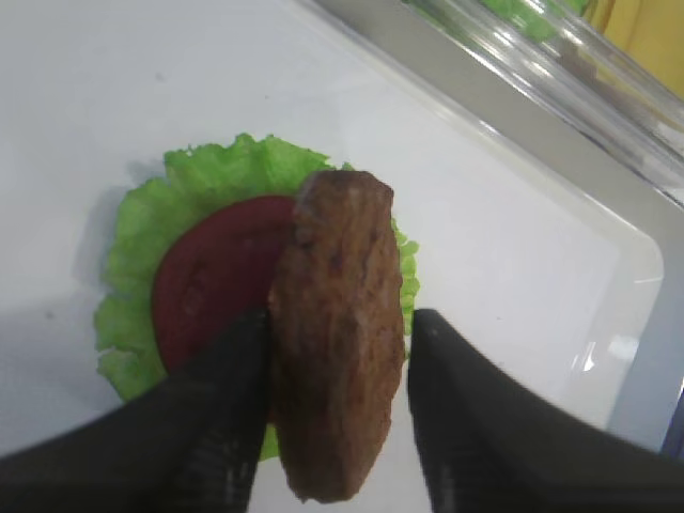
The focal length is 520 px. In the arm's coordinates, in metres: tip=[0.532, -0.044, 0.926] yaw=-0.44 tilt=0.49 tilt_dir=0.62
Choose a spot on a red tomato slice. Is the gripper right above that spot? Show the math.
Red tomato slice: at (207, 284)
Spot straight below the gripper: (343, 347)
Offset right in the image ~ -0.030 m
Offset up in the image ~ 0.011 m
Image right, in the arm's axes = (cos(yaw), sin(yaw)) = (cos(-0.44), sin(-0.44)) = (0.905, -0.426)
Image up, in the arm's axes = (-sin(yaw), cos(yaw)) = (0.426, 0.905)
Move = offset right * image right + offset up * image up = -0.030 * (0.905, -0.426) + 0.011 * (0.426, 0.905) = (-0.022, 0.023) m
Goal = tip + move = (0.532, -0.044) + (-0.022, 0.023) = (0.510, -0.021) m
Length of the move = sqrt((-0.022)**2 + 0.023**2) = 0.032 m
Lined up (within 0.02 m)? 0.032 >= 0.02, so no
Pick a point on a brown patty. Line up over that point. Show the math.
Brown patty: at (336, 347)
Spot straight below the gripper: (343, 347)
Offset right in the image ~ -0.004 m
Offset up in the image ~ 0.001 m
Image right, in the arm's axes = (cos(yaw), sin(yaw)) = (cos(-0.44), sin(-0.44)) = (0.905, -0.426)
Image up, in the arm's axes = (-sin(yaw), cos(yaw)) = (0.426, 0.905)
Move = offset right * image right + offset up * image up = -0.004 * (0.905, -0.426) + 0.001 * (0.426, 0.905) = (-0.003, 0.003) m
Goal = tip + move = (0.532, -0.044) + (-0.003, 0.003) = (0.529, -0.041) m
Length of the move = sqrt((-0.003)**2 + 0.003**2) = 0.004 m
Lined up before the move (within 0.02 m)? 0.004 < 0.02, so yes
